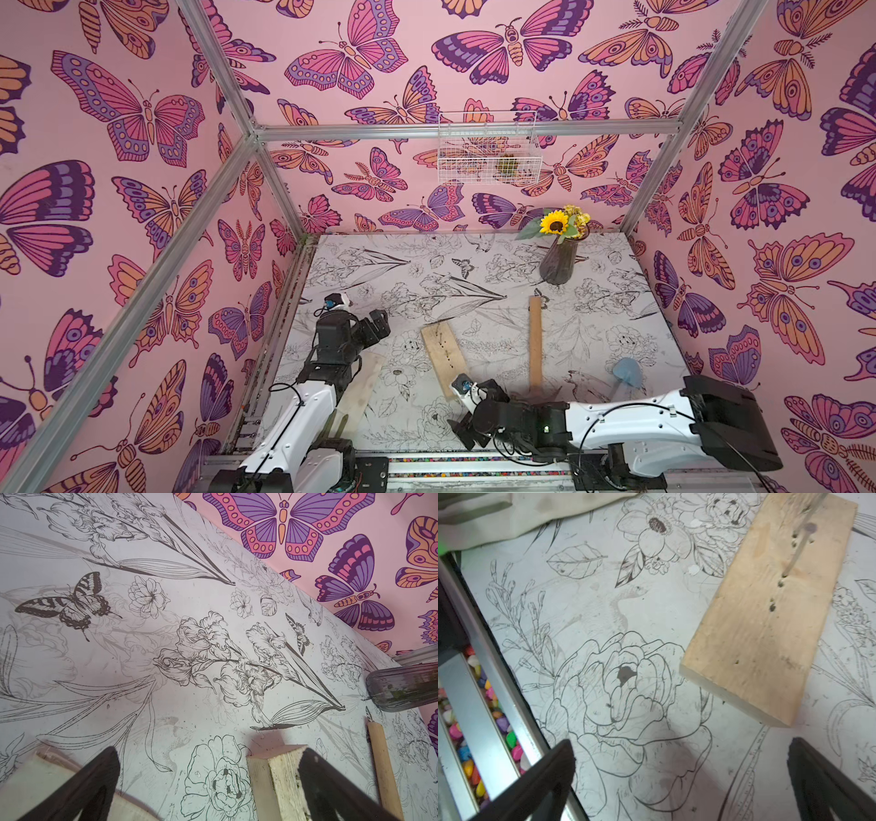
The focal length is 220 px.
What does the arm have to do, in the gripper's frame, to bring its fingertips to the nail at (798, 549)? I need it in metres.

right: 0.095 m, up: 0.062 m, forward: 0.128 m

